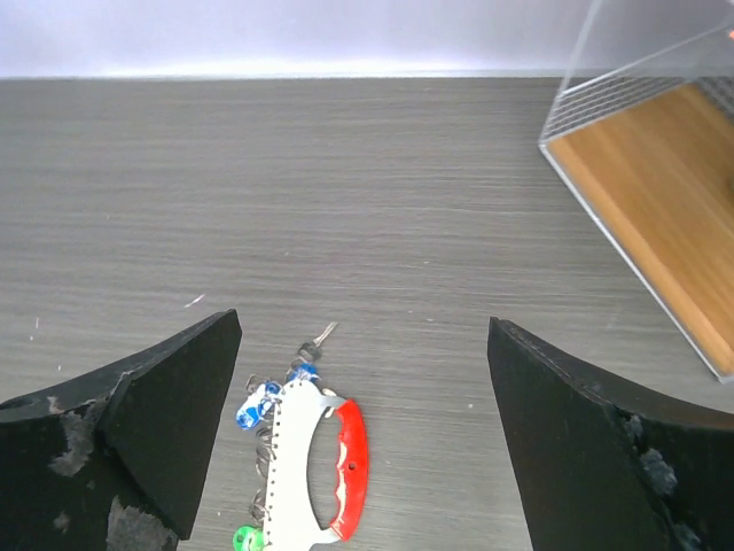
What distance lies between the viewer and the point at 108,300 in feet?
1.644

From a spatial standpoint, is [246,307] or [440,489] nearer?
[440,489]

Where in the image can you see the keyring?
[307, 459]

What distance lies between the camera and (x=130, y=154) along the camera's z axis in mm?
587

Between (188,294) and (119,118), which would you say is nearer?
(188,294)

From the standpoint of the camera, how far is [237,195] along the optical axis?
0.539 meters

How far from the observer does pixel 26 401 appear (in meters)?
0.080

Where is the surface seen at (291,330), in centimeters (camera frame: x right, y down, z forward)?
(-7.9, 5.7, 46.3)

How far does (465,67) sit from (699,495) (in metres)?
0.603

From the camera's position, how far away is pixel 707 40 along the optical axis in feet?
1.610

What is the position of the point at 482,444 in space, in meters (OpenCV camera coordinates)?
(0.101, 0.152, 0.399)

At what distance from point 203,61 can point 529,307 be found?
0.540 metres

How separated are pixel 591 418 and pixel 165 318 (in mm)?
480

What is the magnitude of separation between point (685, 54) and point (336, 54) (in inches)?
16.15

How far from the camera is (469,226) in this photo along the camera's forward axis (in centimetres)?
48.8

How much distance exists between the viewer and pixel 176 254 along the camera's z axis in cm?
51.6

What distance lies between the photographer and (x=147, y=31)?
0.589m

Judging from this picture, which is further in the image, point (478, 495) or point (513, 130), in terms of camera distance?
point (513, 130)
